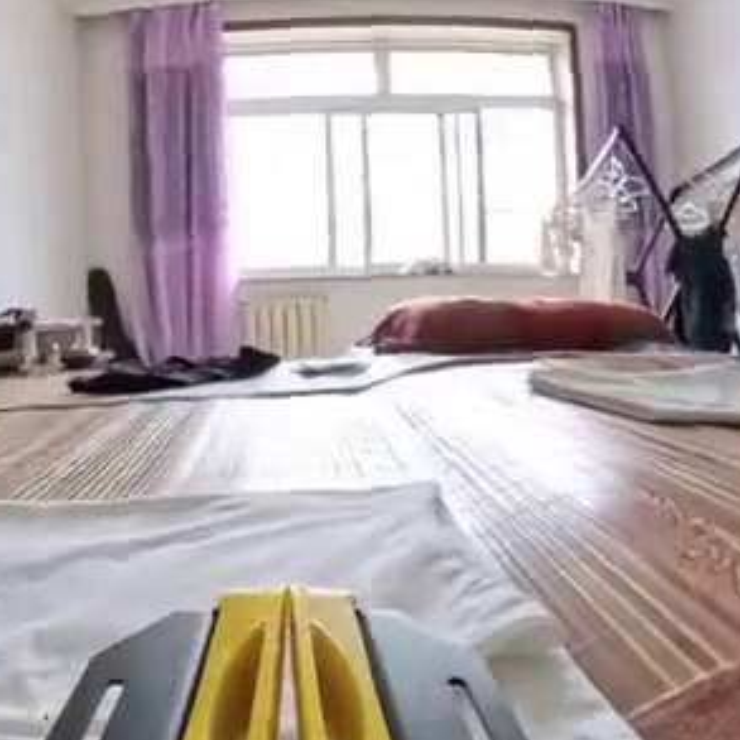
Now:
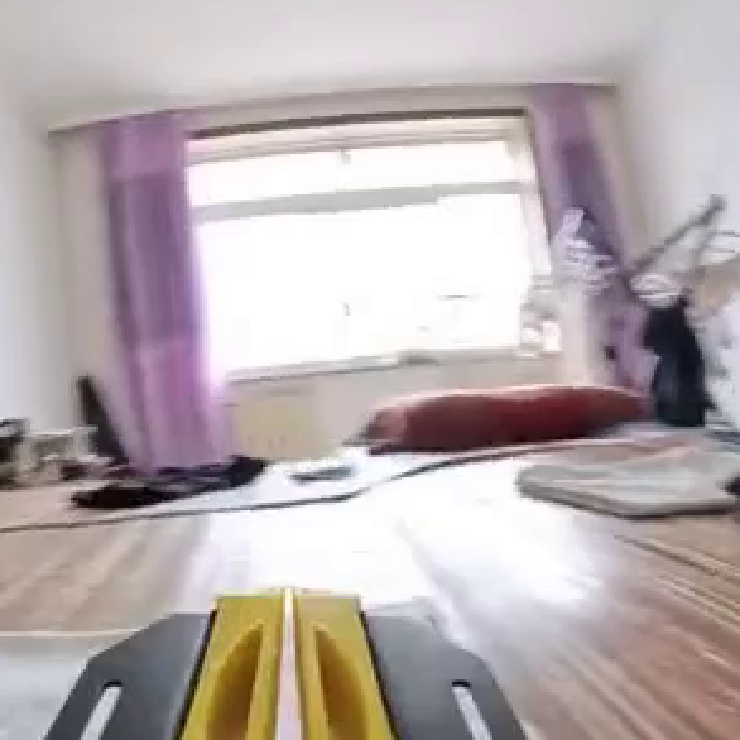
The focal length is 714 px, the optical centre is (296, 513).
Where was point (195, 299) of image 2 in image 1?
[218, 194]
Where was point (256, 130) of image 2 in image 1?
[292, 25]
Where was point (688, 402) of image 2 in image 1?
[710, 332]
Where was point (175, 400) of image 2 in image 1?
[189, 294]
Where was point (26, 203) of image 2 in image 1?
[46, 91]
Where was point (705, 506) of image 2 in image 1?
[730, 419]
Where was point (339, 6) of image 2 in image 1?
out of view
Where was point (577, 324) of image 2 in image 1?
[603, 245]
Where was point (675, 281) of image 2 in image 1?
[710, 211]
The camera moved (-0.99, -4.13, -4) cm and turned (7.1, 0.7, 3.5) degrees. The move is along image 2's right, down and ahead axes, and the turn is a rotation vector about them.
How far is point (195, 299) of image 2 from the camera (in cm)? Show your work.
Same point in image 1: (218, 194)
Lens distortion: too large to triangulate
Depth by eye ≈ 446.1 cm
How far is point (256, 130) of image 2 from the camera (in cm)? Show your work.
Same point in image 1: (292, 25)
Lens distortion: too large to triangulate
Depth by eye ≈ 440.8 cm
